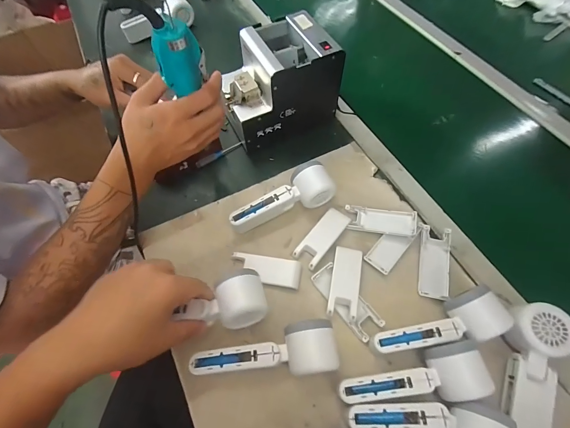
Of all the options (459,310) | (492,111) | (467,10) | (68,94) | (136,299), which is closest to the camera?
(136,299)

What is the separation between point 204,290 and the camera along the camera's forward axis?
33.0cm

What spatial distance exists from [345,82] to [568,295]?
0.701 m

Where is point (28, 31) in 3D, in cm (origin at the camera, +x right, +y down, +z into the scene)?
(-79.3, -56.4, 89.9)

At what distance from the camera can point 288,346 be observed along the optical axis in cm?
33.6

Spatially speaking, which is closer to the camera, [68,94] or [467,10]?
[68,94]

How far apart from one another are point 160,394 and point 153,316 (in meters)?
0.193

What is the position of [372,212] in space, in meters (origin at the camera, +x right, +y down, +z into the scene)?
(0.138, -0.002, 0.458)

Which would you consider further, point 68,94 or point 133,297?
point 68,94

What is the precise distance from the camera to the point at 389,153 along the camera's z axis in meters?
0.518

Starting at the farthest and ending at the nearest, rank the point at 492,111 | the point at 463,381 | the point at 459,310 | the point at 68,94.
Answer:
1. the point at 492,111
2. the point at 68,94
3. the point at 459,310
4. the point at 463,381

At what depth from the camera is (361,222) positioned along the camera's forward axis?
453 mm

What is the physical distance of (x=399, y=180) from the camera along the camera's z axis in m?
0.497

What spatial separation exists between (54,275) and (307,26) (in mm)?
501

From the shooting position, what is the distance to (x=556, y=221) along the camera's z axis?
61.2cm

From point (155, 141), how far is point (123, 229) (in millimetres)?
130

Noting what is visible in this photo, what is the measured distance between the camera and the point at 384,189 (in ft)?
1.584

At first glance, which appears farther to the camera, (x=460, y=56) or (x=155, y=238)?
(x=460, y=56)

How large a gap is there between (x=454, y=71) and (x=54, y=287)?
84.5cm

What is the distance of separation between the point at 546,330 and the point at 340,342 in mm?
231

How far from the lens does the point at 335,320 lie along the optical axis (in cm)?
39.2

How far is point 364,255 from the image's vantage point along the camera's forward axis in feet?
1.407

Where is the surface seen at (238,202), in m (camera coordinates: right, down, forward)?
(-0.076, -0.019, 0.475)
